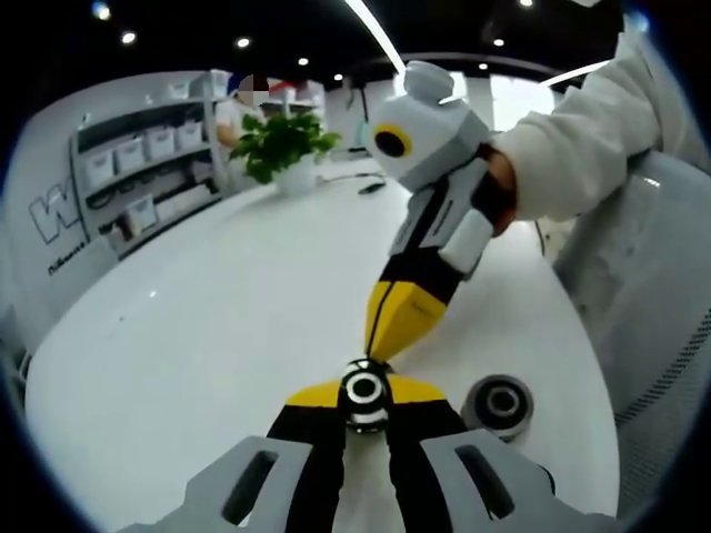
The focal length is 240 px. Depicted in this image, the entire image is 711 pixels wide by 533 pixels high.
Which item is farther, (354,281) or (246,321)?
(354,281)

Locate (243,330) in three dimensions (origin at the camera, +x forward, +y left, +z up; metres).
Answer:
(0.200, 0.111, -0.055)

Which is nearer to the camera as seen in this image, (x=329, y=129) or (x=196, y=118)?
(x=196, y=118)

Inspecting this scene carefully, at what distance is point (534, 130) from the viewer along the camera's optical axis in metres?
0.117

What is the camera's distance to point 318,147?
0.667 m

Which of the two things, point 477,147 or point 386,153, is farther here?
point 386,153

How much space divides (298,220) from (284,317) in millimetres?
305

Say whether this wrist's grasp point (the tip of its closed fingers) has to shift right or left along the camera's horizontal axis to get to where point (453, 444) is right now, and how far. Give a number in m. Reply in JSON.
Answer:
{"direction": "right", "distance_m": 0.023}

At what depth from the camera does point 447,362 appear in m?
0.147

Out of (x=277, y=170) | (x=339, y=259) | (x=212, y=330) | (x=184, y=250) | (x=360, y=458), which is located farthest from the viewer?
(x=277, y=170)

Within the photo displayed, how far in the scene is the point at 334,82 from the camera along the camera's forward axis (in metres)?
3.942

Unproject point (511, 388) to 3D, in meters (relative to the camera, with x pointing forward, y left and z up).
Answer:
(0.101, -0.084, -0.065)

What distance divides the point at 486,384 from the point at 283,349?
149mm

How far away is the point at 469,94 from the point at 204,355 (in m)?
5.670

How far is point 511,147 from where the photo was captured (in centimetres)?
12.7

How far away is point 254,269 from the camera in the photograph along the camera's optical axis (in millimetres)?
304

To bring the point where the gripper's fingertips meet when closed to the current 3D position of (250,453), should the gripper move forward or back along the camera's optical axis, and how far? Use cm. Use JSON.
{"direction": "back", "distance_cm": 6.7}

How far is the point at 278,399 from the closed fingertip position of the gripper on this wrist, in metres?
0.068

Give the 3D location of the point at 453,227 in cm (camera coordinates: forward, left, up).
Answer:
(11.3, -4.8, 2.3)

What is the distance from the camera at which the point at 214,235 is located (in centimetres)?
49.2

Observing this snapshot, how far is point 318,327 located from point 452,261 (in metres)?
0.128

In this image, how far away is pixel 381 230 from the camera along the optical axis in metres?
0.361

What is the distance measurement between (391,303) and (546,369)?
0.127m

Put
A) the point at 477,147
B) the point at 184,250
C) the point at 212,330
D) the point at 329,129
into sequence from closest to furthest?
the point at 477,147, the point at 212,330, the point at 184,250, the point at 329,129

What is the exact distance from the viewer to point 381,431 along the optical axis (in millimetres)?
110

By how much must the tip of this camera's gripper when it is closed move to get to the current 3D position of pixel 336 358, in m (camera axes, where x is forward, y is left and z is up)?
(0.049, 0.022, -0.005)
